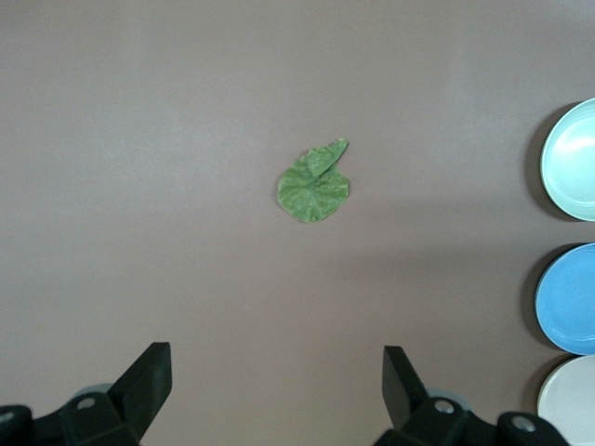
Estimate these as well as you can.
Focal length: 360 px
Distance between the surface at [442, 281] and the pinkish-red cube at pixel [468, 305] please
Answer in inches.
not in this picture

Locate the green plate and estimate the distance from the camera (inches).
[575, 160], 23 inches

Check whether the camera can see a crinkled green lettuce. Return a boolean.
true

